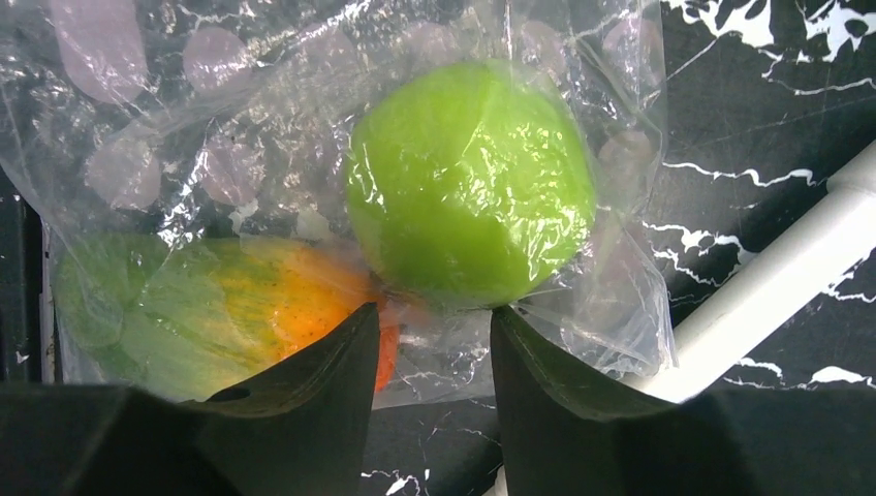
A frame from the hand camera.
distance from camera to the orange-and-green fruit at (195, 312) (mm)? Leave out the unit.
140
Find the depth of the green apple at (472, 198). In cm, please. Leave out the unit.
11.1
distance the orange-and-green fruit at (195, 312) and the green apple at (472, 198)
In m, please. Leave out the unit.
0.095
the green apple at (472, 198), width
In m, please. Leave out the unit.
0.070
